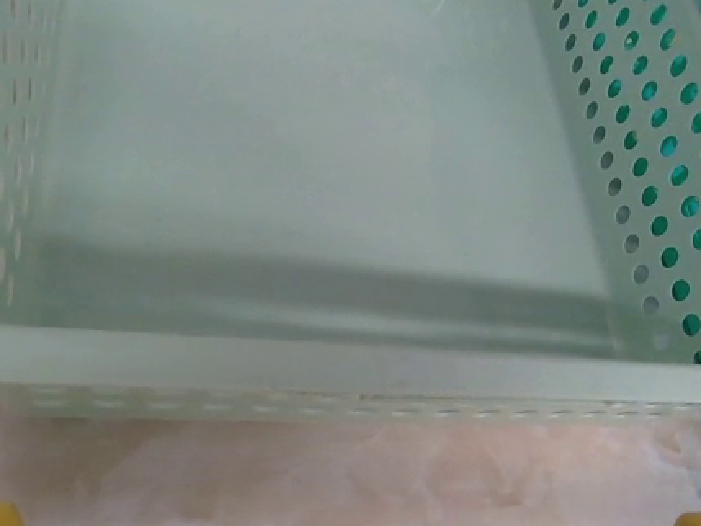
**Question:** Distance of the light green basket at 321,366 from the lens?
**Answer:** The camera is 5.3 in from the light green basket at 321,366.

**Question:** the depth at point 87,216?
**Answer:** 8.5 in from the camera.

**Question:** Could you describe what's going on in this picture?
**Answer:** The view looks down into a pale grey-green basket with perforated sides, and nothing is clearly visible on its floor. It sits on a mottled pinkish-beige surface, and something teal shows through the holes on the right. Small yellow-orange tips, probably the gripper's, peek in at the two bottom corners.

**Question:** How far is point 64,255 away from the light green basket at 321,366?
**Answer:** My estimate is 4.6 in.

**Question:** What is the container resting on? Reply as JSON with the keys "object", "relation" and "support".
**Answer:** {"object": "pale green basket", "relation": "on", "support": "pinkish-beige surface"}

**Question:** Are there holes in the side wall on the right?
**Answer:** Yes, rows of round holes.

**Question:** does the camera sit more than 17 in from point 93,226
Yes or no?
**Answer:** No.

